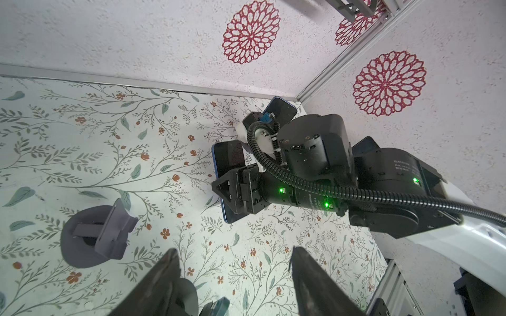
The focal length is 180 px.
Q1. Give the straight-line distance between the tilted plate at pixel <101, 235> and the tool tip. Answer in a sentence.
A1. The distance from the fingertips to the tilted plate at pixel <101, 235> is 7.5 inches.

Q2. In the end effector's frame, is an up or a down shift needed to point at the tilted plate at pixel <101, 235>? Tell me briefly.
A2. The gripper should go down.

